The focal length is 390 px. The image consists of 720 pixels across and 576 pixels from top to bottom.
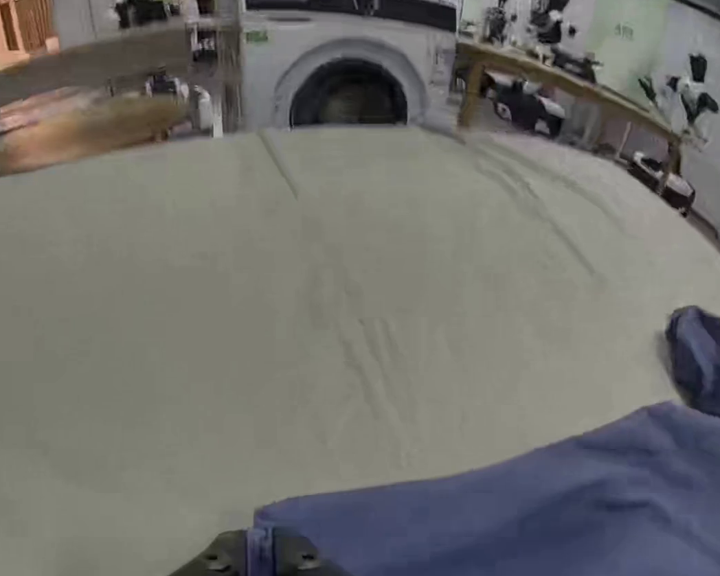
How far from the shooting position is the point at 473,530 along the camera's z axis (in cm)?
15.3

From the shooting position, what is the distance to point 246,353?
0.234 metres

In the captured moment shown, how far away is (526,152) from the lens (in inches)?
27.97

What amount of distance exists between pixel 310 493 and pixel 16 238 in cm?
38.9

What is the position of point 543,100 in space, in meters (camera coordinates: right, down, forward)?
(1.973, -1.955, 3.614)

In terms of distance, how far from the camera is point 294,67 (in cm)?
90.1

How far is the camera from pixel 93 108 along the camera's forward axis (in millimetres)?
1245

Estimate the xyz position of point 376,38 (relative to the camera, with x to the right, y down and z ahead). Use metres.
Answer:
(0.081, -0.652, 0.917)

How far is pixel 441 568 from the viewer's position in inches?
5.44

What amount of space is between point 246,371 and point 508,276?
0.251 metres

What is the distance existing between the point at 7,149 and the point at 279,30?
39.66 inches

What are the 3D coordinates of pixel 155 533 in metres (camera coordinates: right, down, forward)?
(-0.091, 0.113, 0.138)

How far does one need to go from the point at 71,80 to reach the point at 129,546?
1137 millimetres

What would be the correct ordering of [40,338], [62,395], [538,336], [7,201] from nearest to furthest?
[62,395]
[40,338]
[538,336]
[7,201]

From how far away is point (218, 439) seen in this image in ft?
0.607

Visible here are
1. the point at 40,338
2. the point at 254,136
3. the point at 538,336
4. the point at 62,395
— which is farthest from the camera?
the point at 254,136

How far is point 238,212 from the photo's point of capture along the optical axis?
0.368 meters

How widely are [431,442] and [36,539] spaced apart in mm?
220

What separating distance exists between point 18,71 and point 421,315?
1.118m

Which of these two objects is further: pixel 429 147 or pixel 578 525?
pixel 429 147

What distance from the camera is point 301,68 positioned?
2.981 ft

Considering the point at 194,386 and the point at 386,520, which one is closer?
the point at 386,520
